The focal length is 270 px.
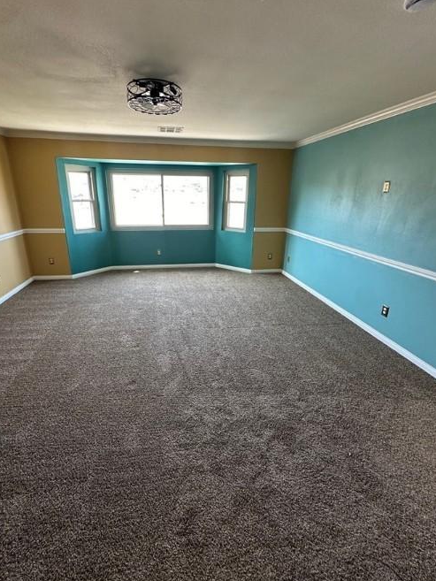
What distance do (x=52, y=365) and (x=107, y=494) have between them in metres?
1.40

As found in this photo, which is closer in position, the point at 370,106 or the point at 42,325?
the point at 370,106

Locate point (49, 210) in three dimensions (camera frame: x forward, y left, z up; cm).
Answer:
(427, 280, 134)

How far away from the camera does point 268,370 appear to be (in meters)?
2.50

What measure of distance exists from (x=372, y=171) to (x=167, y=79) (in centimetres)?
236

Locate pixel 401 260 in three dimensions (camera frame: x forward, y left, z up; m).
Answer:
(2.73, -1.82, 0.30)

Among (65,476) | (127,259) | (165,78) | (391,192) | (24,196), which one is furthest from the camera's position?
(127,259)

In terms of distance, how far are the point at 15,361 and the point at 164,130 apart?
10.9 feet

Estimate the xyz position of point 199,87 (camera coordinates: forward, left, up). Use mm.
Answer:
(2076, 152, 1633)

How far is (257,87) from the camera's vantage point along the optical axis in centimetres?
207

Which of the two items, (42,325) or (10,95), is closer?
(10,95)

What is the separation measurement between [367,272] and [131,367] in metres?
2.79

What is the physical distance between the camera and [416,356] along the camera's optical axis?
2.65 meters

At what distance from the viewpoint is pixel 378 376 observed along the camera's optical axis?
8.15 feet

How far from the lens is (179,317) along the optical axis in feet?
11.2

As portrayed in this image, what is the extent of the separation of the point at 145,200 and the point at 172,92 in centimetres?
333

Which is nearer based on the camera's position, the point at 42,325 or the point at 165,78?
the point at 165,78

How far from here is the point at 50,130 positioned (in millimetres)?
3682

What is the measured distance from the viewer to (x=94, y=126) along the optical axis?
3.43 metres

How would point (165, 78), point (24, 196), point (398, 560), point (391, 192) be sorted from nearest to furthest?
point (398, 560) → point (165, 78) → point (391, 192) → point (24, 196)

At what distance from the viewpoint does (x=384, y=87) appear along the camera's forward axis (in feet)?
6.98

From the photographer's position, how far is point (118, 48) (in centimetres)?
150

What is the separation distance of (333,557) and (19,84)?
3598 mm
